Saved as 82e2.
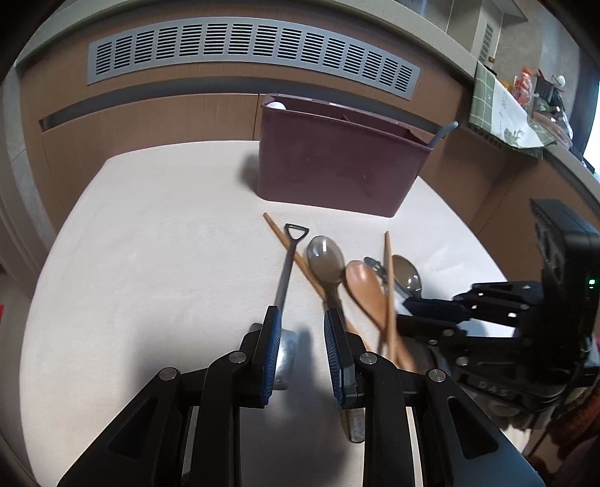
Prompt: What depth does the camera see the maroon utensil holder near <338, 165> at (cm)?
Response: 21.9

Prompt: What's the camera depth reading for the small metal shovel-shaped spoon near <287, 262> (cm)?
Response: 19.4

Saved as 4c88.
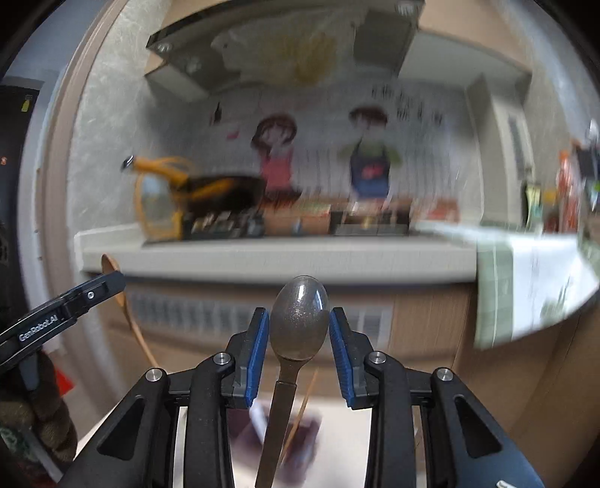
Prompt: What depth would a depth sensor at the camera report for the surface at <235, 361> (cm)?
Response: 8.0

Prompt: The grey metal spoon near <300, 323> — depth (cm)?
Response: 12.5

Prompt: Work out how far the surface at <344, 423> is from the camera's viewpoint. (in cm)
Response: 34.2

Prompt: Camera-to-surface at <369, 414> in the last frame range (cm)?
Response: 35.3

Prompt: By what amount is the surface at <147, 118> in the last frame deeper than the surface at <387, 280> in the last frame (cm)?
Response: 32.2

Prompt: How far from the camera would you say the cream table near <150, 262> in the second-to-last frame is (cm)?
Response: 16.4

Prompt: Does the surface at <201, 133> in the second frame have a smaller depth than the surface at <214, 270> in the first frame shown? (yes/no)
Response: No

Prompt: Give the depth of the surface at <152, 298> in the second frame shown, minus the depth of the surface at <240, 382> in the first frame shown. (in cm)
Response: 36.0

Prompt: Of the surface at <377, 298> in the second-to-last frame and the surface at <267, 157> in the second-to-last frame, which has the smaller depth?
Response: surface at <377, 298> in the second-to-last frame

